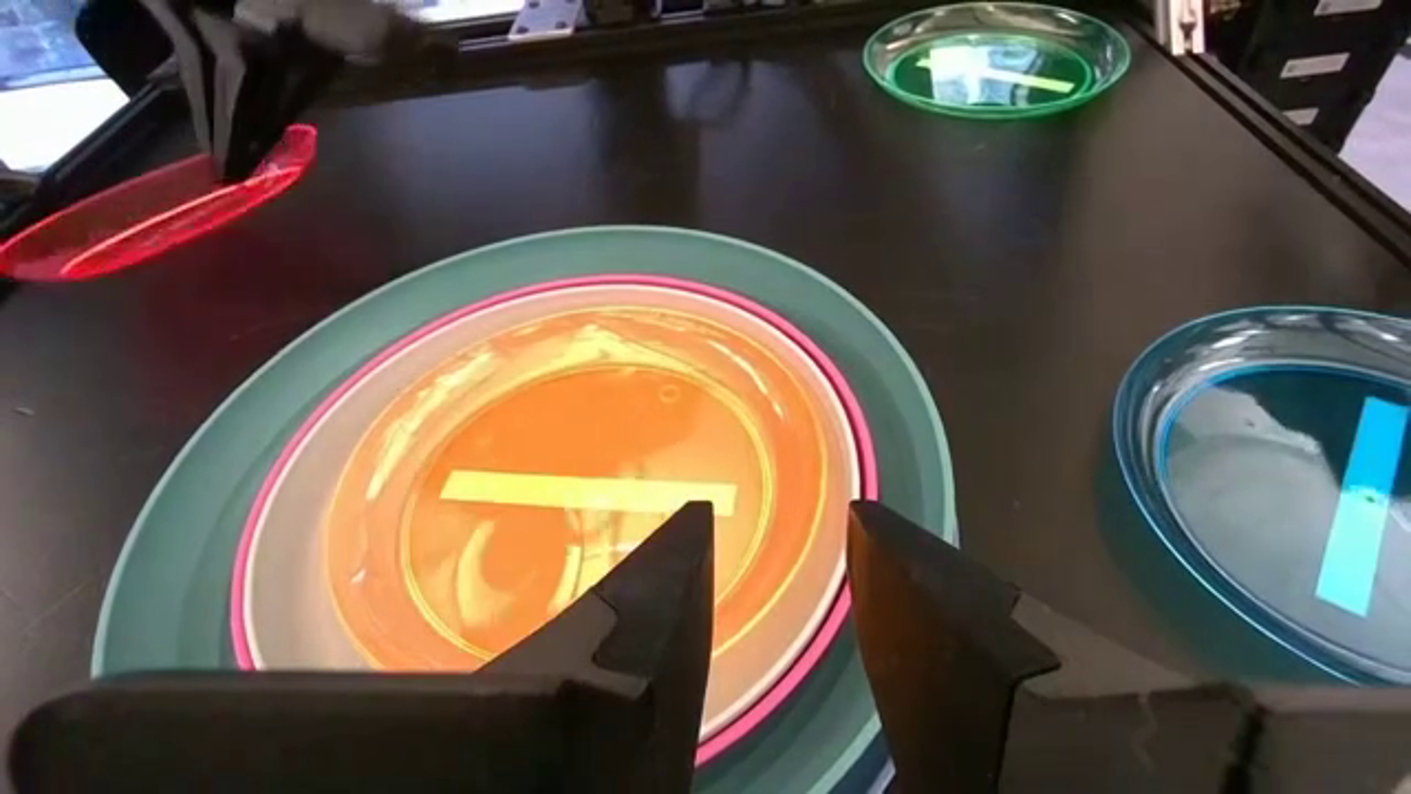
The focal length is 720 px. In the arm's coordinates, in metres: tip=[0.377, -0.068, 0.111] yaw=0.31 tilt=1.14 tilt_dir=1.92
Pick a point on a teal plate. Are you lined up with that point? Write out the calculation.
Teal plate: at (810, 750)
Going straight down, the gripper lands at: (788, 750)
Offset right in the picture ≈ 0.005 m
Offset up in the picture ≈ -0.001 m
Picture right, in the arm's axes = (cos(yaw), sin(yaw)) = (cos(0.31), sin(0.31)) = (0.952, 0.305)
Picture up, in the arm's axes = (-sin(yaw), cos(yaw)) = (-0.305, 0.952)
Move = offset right × picture right + offset up × picture up = 0.005 × (0.952, 0.305) + (-0.001) × (-0.305, 0.952) = (0.005, 0.001) m
Goal = tip + move = (0.377, -0.068) + (0.005, 0.001) = (0.382, -0.067) m
Distance to move = √(0.005² + 0.001²) = 0.005 m
Lined up (within 0.02 m)? 0.005 < 0.02, so yes
